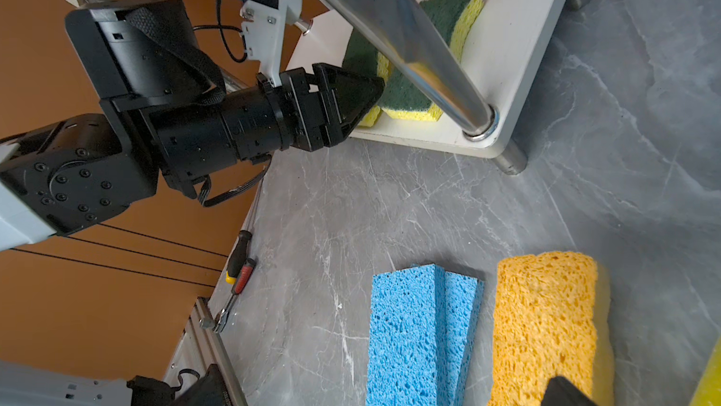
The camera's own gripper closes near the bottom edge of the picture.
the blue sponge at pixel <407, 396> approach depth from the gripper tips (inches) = 4
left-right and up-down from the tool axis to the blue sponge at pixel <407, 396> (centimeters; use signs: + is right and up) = 2, -16
